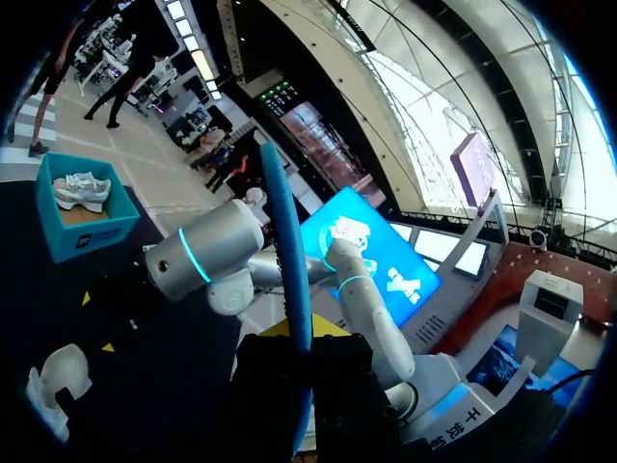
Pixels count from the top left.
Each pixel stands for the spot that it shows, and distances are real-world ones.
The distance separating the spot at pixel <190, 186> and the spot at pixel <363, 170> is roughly 17.0 ft.
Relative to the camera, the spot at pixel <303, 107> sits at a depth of 19.1 ft.
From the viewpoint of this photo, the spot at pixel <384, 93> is 14.3 ft away.
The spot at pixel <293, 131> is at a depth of 19.7 ft.
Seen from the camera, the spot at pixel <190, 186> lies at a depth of 13.9 ft.
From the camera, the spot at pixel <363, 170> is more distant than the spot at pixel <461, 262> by 13.0 ft.
